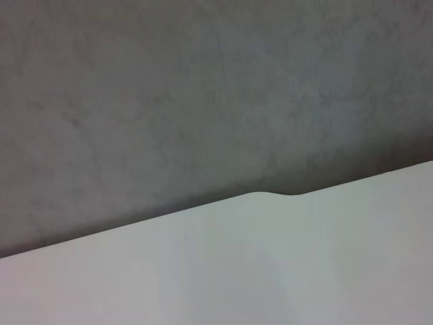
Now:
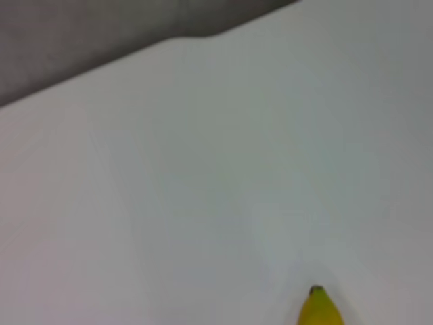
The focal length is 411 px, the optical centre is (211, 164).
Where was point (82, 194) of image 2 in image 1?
out of view
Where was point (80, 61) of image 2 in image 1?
[170, 207]
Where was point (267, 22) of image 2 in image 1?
[337, 196]
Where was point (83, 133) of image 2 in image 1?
[164, 271]
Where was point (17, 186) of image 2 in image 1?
[99, 314]
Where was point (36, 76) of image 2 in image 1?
[132, 214]
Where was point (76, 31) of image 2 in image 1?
[175, 184]
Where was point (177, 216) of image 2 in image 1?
out of view
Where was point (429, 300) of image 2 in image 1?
out of view
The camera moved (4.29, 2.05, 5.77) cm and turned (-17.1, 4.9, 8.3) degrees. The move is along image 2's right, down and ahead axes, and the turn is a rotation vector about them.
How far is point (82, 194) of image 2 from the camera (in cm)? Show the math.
In image 1: out of view, so can't triangulate
Depth ≈ 38.3 cm
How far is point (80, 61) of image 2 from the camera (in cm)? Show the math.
In image 1: (170, 207)
Lens distortion: small
Corrected for the turn = (170, 207) rotated by (17.1, -4.9, -8.3) degrees = (131, 92)
Disparity in x = 131 − 80 = 51 px
Pixels from centre = 131 − 211 = -80 px
Depth = (focal length × move right − pixels from centre × move ahead) ÷ disparity = (411 × 4.29 − (-80) × 5.77) ÷ 51 = (1763.19 − (-461.6)) ÷ 51 = 2224.79 ÷ 51 = 43.6 cm
